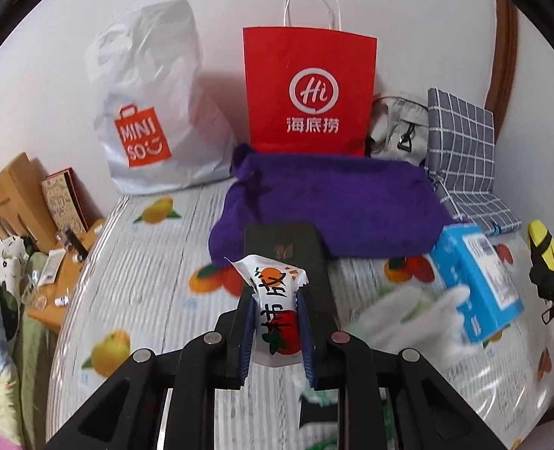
Judging by eye, the fruit-print bedspread at [134, 274] is twenty-seven centimetres from the camera.
From where the picture was taken, the white plastic bag at [153, 111] is about twenty-seven centimetres away.
The direct distance between the fruit-print bedspread at [134, 274] and the red paper bag at [310, 92] works out to thirty-nine centimetres.
